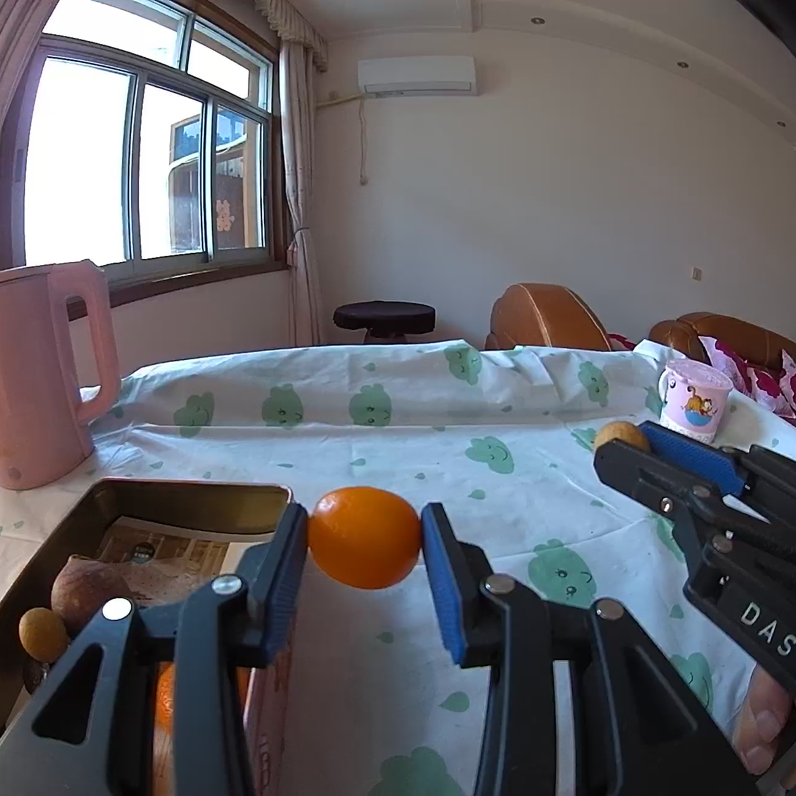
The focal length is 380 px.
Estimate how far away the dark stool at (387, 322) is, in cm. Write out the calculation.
Actual span ≈ 56.5 cm
Edge pixels: (334, 322), (434, 322)
Span in the image = 434 − 334 = 100 px
Depth = focal length × actual span / span in the image = 380 × 56.5 / 100 = 214.7 cm
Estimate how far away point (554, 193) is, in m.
1.896
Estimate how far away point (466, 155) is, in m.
1.936
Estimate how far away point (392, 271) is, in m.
2.373
